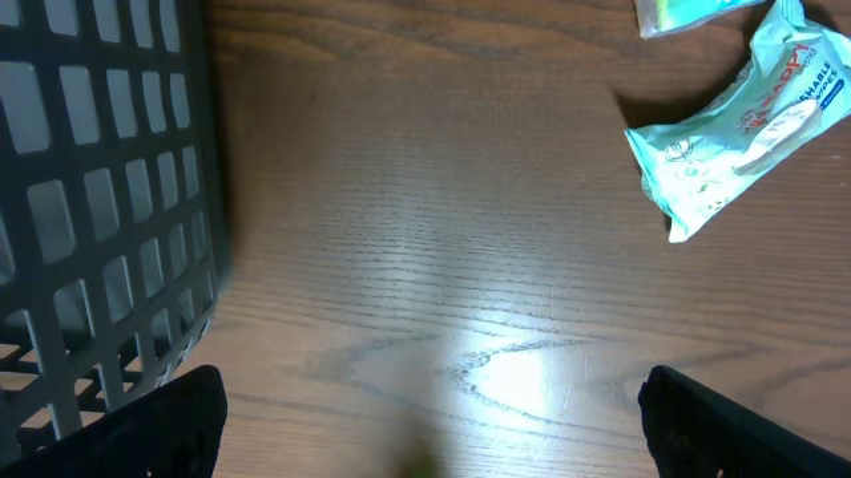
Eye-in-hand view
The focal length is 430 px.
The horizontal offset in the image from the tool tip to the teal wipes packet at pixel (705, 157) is 13.9 cm right.
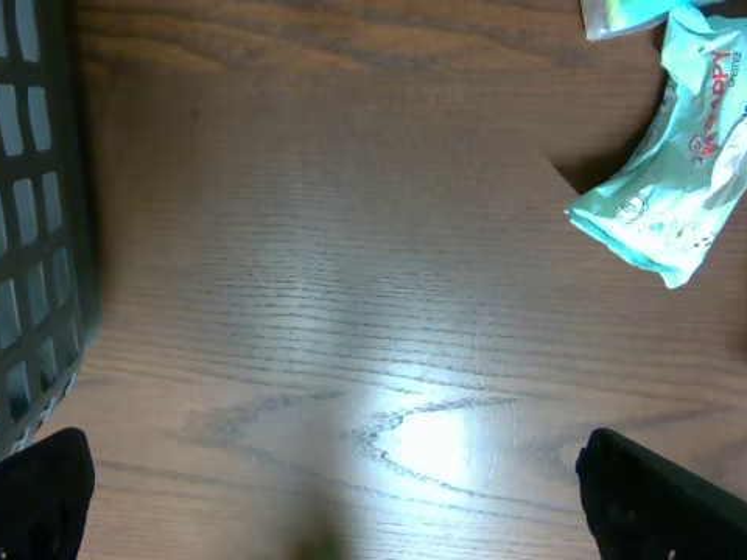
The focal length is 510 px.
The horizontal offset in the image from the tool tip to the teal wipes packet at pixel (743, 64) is 16.2 cm right.
